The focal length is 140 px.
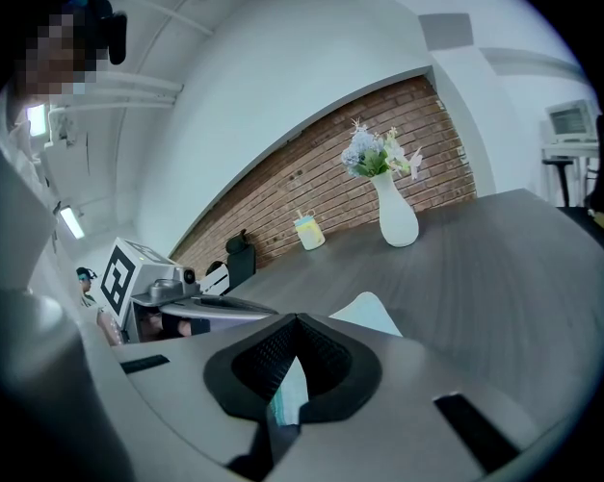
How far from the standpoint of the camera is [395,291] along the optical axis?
0.24 meters

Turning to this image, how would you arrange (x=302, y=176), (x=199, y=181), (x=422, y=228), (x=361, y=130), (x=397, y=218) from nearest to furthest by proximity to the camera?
(x=361, y=130)
(x=397, y=218)
(x=422, y=228)
(x=302, y=176)
(x=199, y=181)

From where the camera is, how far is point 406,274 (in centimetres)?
25.8

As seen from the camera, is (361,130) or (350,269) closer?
(361,130)

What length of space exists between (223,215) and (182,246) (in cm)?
124.8

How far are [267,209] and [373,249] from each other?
3.036ft

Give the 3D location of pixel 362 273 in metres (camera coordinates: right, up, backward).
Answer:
(0.152, -0.081, -0.344)

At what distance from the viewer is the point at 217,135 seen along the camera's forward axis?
2.992 ft

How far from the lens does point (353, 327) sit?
7.7 cm

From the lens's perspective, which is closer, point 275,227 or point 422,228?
point 422,228

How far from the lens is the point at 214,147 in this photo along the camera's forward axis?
96.0 centimetres

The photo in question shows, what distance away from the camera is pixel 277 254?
126.8 centimetres

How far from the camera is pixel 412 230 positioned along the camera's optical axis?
32.8 cm

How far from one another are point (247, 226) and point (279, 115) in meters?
0.92

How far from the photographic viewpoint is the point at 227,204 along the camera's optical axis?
49.95 inches

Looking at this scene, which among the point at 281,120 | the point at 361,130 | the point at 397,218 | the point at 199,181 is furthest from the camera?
the point at 199,181

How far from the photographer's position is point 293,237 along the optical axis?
1.15 m

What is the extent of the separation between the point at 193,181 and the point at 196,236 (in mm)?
773

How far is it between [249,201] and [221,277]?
2.684ft

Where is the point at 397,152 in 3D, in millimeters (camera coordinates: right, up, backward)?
(204, 190, -253)

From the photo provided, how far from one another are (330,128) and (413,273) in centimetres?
94.8

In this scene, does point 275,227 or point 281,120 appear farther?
point 275,227

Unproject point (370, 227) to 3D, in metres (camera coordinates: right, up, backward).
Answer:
(0.305, 0.061, -0.615)
